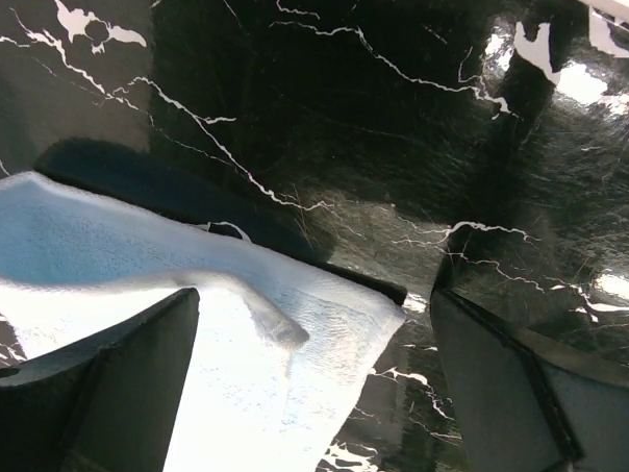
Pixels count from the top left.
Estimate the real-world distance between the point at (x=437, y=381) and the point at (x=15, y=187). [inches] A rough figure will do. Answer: About 7in.
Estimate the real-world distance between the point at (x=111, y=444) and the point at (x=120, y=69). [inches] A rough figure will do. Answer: About 4in.
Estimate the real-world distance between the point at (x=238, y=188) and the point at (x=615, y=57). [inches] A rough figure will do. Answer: About 4in.
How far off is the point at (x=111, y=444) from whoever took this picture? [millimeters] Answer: About 86mm.
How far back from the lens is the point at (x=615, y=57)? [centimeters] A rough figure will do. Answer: About 9cm.
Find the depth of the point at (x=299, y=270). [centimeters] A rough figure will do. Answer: About 15cm.
